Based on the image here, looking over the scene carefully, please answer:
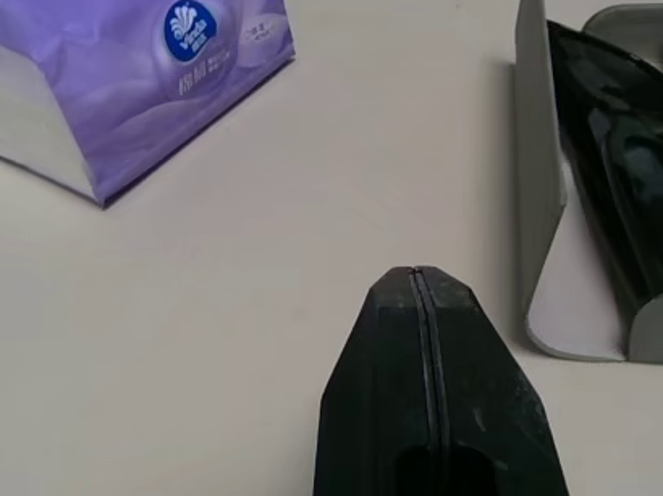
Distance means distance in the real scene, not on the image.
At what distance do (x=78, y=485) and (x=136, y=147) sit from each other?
0.12 m

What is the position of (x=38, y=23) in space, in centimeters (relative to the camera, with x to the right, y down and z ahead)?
(-9.8, -7.5, 21.0)

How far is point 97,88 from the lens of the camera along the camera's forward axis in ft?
0.70

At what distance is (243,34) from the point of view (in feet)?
0.86

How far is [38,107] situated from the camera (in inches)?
8.66

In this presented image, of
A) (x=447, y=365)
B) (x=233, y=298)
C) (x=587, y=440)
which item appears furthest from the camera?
(x=233, y=298)

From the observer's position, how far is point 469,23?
298 mm

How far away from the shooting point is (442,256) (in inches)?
7.75

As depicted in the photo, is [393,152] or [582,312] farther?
[393,152]

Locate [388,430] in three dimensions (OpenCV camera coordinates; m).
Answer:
(0.007, 0.021, 0.075)

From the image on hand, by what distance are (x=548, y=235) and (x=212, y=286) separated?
108 mm

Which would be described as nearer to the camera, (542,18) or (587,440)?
(587,440)

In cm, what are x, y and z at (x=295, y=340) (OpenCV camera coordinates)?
(-1.0, 2.6, 18.4)

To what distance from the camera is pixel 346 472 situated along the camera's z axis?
72 millimetres

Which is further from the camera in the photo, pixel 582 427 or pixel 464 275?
pixel 464 275

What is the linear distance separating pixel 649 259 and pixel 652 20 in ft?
0.42

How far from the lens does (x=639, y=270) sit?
160mm

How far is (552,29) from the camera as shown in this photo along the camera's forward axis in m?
0.24

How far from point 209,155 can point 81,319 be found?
8.4 cm

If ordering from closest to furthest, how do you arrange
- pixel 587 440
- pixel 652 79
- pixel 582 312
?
1. pixel 587 440
2. pixel 582 312
3. pixel 652 79

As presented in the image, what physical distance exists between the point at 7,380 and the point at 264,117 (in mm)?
140

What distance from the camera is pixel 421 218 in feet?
0.69

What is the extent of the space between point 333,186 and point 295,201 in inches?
0.59
